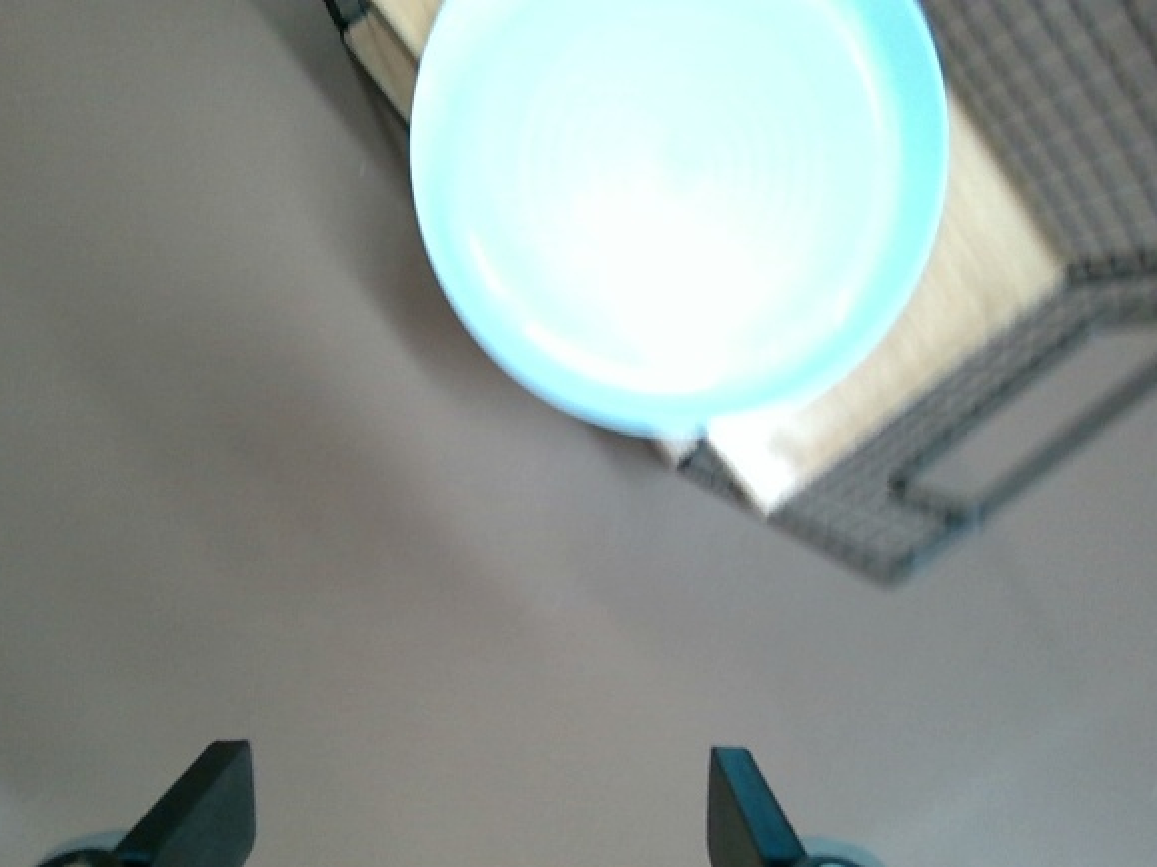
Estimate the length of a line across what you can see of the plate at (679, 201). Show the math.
Physical size ≈ 18.0 cm
Opposite edges: (419, 218), (937, 218)
Size in pixels = 937 - 419 = 518 px
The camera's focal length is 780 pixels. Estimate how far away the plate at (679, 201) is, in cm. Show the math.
Depth = focal length · physical size / size in pixels = 780 · 18.0 / 518 = 27.1 cm
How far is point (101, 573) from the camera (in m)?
0.446
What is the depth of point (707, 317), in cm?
28.3
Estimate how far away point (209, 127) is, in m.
0.416
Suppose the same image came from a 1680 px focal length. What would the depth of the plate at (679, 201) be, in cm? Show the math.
Depth = focal length · physical size / size in pixels = 1680 · 18.0 / 518 = 58.4 cm
